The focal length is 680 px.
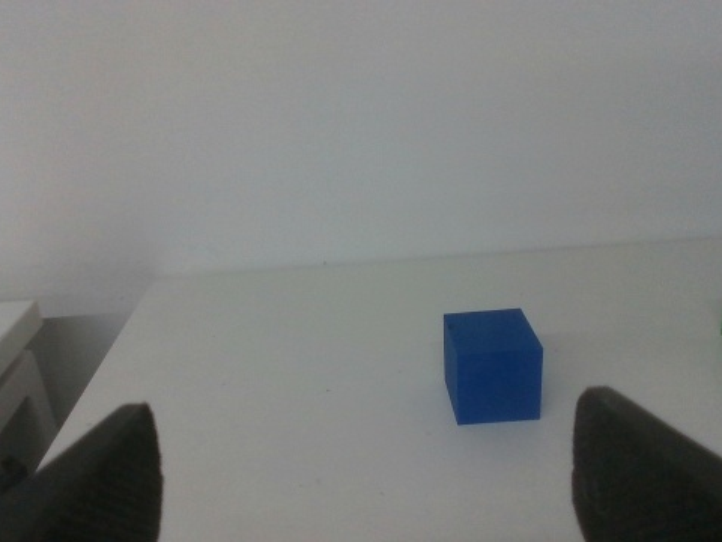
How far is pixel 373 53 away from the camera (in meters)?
0.584

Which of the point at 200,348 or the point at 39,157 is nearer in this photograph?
the point at 200,348

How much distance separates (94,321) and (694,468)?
678 mm

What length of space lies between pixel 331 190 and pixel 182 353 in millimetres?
205

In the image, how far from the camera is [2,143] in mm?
611

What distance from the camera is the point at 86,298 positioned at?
678 mm

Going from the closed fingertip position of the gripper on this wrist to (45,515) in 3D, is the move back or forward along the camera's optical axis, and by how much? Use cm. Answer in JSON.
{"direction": "back", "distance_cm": 3.8}

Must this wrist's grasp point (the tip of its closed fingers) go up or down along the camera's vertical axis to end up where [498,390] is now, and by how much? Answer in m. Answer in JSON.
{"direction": "down", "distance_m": 0.041}

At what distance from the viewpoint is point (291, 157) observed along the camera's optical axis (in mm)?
620

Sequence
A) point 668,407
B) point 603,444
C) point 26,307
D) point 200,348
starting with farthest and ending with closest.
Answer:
point 26,307 > point 200,348 > point 668,407 > point 603,444

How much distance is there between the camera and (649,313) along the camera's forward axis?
0.534 metres

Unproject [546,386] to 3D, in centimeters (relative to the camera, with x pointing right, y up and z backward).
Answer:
(12.3, -7.6, -45.6)

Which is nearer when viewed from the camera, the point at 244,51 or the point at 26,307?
the point at 244,51

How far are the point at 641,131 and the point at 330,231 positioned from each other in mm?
294

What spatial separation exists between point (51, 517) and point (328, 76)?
546mm

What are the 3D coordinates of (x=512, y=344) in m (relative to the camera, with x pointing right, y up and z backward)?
(0.090, -0.044, -0.409)

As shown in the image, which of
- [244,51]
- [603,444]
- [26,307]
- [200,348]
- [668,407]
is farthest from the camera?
[26,307]

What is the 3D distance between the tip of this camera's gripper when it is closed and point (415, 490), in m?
0.272

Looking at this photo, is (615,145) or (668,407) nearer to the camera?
(668,407)

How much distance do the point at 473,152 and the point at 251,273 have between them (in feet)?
0.788

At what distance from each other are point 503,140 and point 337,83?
15.7 cm

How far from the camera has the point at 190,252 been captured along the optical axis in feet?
2.157

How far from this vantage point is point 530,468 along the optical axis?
1.262 ft

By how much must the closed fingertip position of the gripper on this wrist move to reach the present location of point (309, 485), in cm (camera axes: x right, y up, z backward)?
(-3.1, -9.0, -26.6)

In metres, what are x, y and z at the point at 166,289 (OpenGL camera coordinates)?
(-0.187, -0.018, -0.651)

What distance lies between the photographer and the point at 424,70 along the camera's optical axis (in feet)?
1.934

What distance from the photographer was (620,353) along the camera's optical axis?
48.5cm
